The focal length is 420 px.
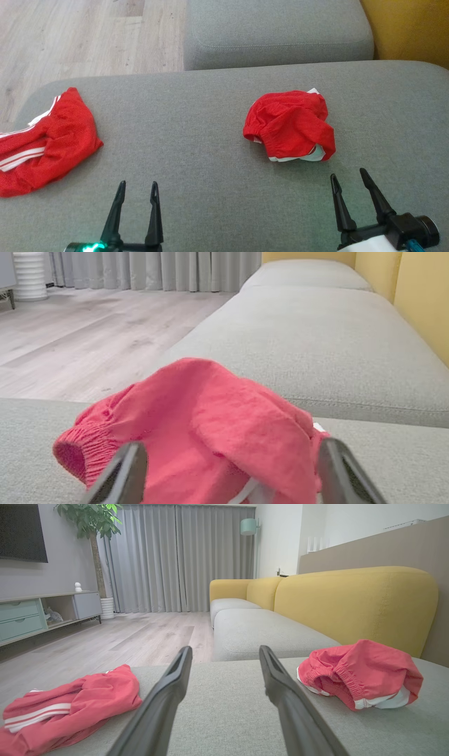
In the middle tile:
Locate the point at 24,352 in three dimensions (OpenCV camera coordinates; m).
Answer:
(-0.956, -0.120, 2.031)

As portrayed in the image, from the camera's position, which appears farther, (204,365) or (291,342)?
(291,342)

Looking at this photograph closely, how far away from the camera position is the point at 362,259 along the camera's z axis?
231.9 centimetres

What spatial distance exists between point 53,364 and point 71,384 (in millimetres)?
289

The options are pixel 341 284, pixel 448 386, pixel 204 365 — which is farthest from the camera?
pixel 341 284

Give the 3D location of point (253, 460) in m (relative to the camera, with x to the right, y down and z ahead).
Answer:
(0.014, 0.040, 0.201)

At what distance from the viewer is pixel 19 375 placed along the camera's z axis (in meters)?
1.72

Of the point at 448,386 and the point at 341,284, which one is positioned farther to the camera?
the point at 341,284

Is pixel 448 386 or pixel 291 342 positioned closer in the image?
pixel 448 386

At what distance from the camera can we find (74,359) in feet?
6.33

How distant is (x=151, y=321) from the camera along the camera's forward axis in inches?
105.23

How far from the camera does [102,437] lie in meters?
0.25

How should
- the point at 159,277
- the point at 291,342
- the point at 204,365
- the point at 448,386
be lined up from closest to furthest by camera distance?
the point at 204,365
the point at 448,386
the point at 291,342
the point at 159,277

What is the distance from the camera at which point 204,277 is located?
3.78 meters

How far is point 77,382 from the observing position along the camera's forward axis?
162.7 centimetres

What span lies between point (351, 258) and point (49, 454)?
264.1 cm

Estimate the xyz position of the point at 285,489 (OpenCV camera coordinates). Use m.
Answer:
(0.030, 0.054, 0.199)

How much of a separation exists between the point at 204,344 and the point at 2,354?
5.121ft

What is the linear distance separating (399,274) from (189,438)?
1522 mm

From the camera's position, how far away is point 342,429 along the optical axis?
1.458 feet

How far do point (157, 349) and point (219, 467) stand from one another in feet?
6.23

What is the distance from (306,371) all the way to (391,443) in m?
0.29

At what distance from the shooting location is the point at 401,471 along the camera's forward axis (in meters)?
0.35
